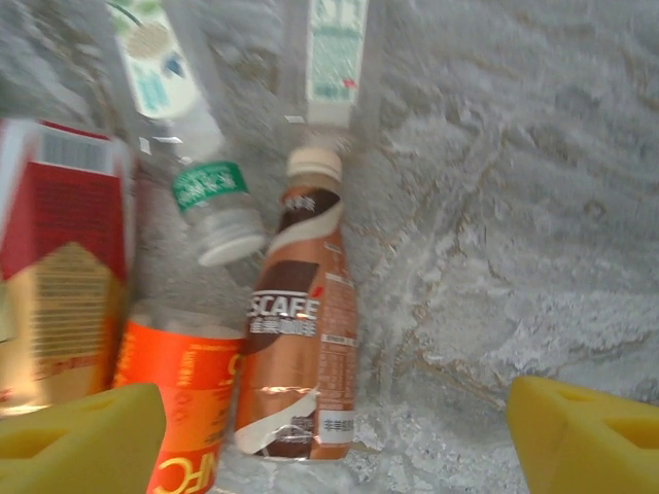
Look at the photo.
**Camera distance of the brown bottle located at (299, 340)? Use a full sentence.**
The depth of the brown bottle located at (299, 340) is 0.185 m.

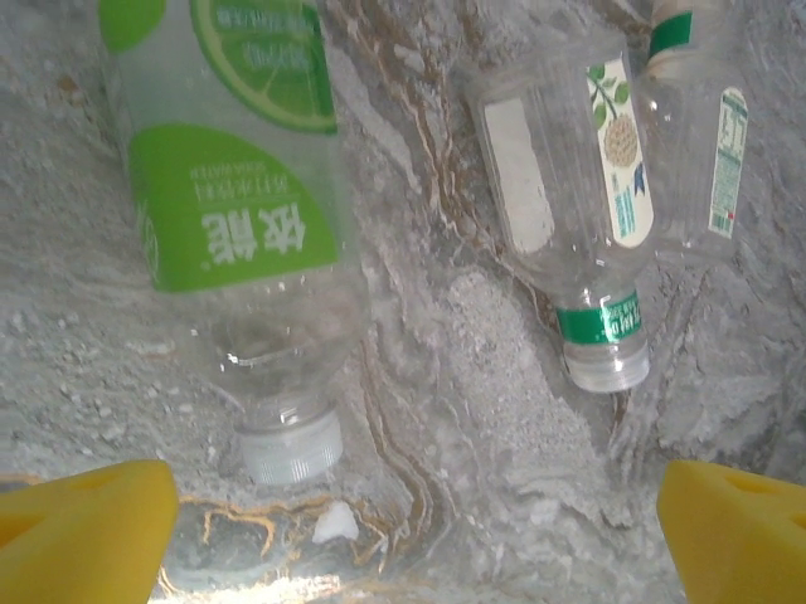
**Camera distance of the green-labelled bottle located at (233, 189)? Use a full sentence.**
The depth of the green-labelled bottle located at (233, 189) is 0.123 m.

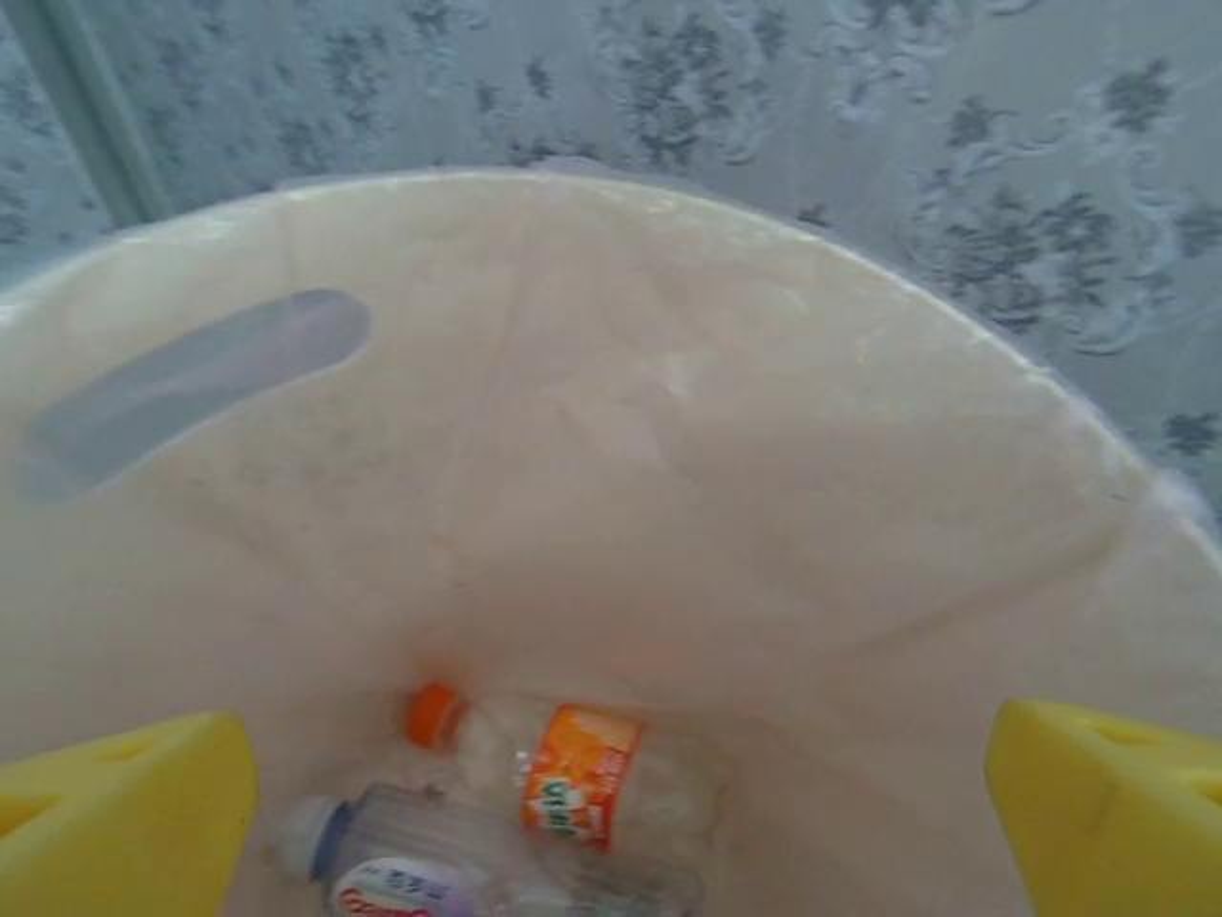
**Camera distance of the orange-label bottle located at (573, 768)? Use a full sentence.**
The depth of the orange-label bottle located at (573, 768) is 0.335 m.

